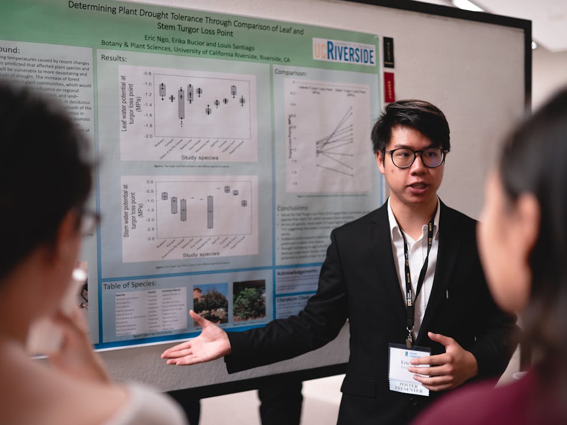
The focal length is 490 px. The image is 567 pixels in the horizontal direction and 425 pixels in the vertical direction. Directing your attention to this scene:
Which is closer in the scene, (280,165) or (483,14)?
(280,165)

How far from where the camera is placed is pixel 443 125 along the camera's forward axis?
1745 mm

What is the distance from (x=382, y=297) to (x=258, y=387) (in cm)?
69

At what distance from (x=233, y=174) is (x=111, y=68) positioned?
1.89 ft

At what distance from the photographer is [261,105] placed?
196cm

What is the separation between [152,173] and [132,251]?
0.95 feet

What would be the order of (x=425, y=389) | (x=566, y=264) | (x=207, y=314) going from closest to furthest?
(x=566, y=264)
(x=425, y=389)
(x=207, y=314)

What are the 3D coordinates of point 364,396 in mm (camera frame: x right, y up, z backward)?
(280, -634, -1669)

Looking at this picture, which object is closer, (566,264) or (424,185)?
(566,264)

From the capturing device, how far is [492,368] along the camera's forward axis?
1585 mm

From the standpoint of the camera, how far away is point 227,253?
1.91 metres

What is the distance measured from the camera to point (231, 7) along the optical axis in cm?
191

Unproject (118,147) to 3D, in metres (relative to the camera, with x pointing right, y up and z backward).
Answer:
(-0.58, 0.23, -1.74)

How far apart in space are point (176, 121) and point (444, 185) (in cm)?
133

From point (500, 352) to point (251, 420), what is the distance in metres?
2.28

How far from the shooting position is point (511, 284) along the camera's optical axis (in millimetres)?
615

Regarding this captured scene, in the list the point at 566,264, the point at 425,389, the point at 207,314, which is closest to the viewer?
the point at 566,264

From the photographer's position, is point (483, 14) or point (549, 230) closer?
point (549, 230)

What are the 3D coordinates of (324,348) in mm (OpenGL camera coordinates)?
(179, -593, -2113)

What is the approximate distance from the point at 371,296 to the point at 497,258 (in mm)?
1099

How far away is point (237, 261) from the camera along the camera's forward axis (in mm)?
1928

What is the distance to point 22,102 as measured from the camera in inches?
21.9

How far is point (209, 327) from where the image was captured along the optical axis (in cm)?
173
